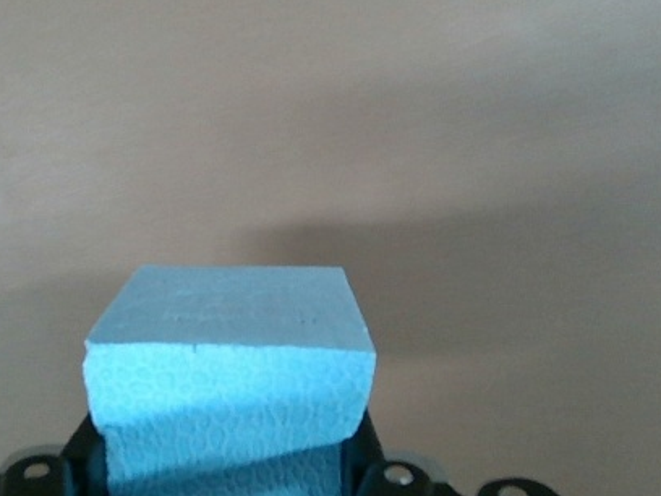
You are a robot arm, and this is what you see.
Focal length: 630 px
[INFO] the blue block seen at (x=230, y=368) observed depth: 12.6 centimetres
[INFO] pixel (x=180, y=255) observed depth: 25.4 centimetres
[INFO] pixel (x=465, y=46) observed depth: 25.7 centimetres
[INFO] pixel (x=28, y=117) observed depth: 23.8 centimetres
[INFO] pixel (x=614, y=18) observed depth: 26.3 centimetres
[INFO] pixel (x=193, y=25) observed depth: 24.1 centimetres
